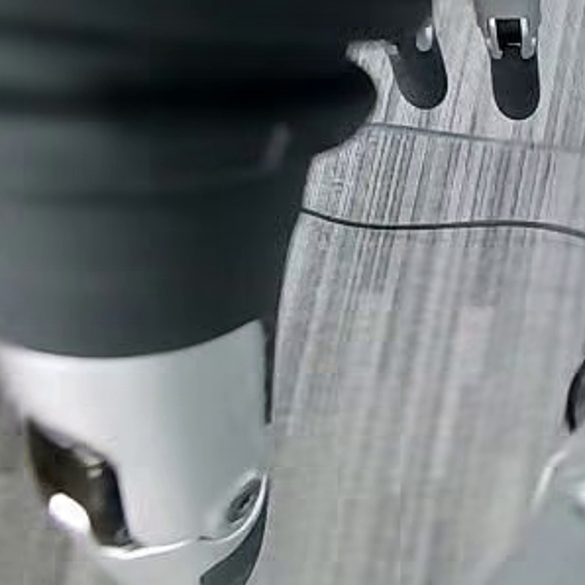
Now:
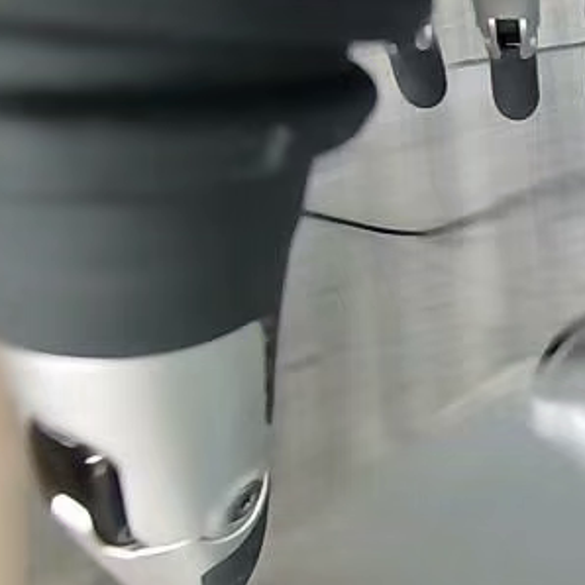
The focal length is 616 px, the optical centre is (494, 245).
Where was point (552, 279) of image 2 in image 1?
[333, 340]
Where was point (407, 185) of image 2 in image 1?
hidden
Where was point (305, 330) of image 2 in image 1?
hidden
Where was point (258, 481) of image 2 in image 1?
on the gripper
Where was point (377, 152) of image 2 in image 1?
hidden
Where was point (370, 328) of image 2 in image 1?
hidden
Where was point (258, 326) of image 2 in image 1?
on the gripper
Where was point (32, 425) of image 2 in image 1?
on the gripper
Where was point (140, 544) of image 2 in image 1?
on the gripper
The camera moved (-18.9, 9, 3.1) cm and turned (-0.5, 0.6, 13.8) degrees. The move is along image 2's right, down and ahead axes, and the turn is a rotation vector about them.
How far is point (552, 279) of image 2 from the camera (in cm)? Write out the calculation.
Same point in image 1: (333, 340)
Lens distortion: small
Corrected for the turn = (333, 340) rotated by (0.5, -0.6, -13.8) degrees = (353, 371)
Parallax in x = 353 - 552 = -199 px
Pixels from centre = 353 - 494 = -141 px
Depth = (focal length * move right - pixels from centre * move ahead) / parallax = (616 * (-18.9) - (-141) * 3.1) / (-199) = (-11642.4 - (-437.1)) / (-199) = -11205.3 / (-199) = 56.3 cm
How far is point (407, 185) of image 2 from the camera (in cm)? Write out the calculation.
Same point in image 1: hidden, so can't triangulate
Depth by eye ~ 60.4 cm
